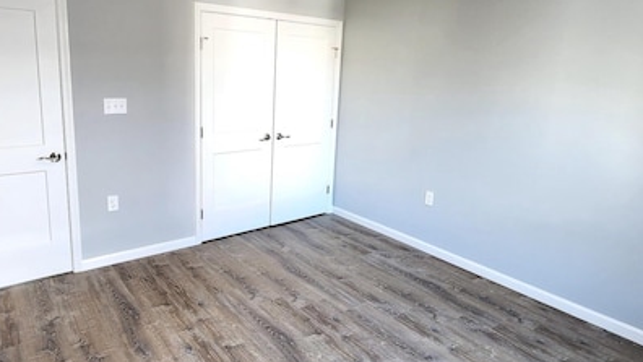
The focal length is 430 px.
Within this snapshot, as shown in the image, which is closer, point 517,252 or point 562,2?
point 562,2

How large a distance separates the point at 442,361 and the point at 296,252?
159cm

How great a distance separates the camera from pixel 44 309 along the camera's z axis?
8.69ft

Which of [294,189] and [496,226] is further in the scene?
[294,189]

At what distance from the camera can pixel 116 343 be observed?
94.0 inches

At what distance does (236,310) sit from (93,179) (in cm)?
143

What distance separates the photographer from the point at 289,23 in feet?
12.7

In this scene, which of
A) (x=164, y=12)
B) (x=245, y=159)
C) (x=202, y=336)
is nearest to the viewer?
(x=202, y=336)

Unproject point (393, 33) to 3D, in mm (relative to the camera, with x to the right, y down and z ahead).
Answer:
(640, -1340, 3838)

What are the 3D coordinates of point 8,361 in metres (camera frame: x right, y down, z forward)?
(-1.62, 0.93, 2.18)

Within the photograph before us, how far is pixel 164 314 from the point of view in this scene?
8.84 feet

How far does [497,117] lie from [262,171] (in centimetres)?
207

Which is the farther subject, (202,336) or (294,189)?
(294,189)

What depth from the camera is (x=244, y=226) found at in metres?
4.05

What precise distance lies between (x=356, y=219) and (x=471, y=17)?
222cm

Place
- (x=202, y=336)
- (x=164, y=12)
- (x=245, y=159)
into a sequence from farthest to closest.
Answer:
1. (x=245, y=159)
2. (x=164, y=12)
3. (x=202, y=336)

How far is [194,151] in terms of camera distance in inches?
139

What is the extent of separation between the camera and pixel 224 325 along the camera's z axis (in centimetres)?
263

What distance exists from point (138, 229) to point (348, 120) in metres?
2.28

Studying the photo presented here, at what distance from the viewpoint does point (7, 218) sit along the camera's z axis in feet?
9.08

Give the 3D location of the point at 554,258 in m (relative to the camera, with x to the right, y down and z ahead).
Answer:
(1.59, 0.53, 3.10)

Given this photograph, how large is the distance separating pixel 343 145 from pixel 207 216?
1629 mm

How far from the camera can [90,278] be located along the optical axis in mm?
3053
